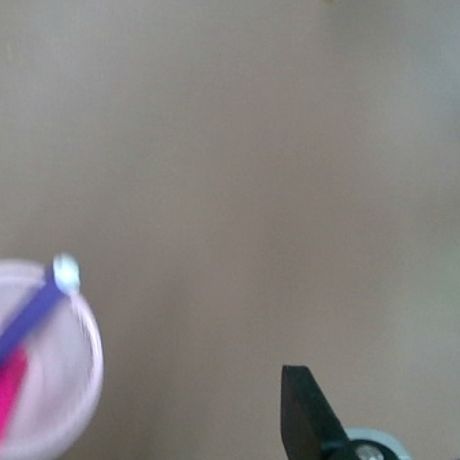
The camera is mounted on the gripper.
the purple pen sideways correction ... Left: 4.1 cm
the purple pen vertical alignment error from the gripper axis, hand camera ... Up: 0.2 cm
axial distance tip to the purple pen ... 11.2 cm
